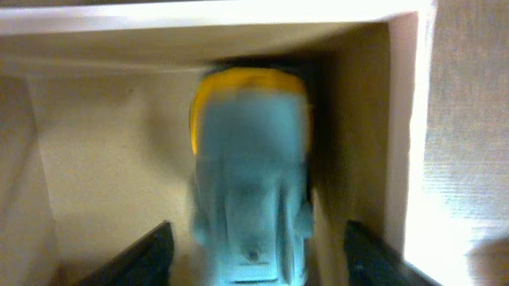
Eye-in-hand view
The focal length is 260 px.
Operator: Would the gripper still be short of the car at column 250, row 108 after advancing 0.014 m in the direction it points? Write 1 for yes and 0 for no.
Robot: 1
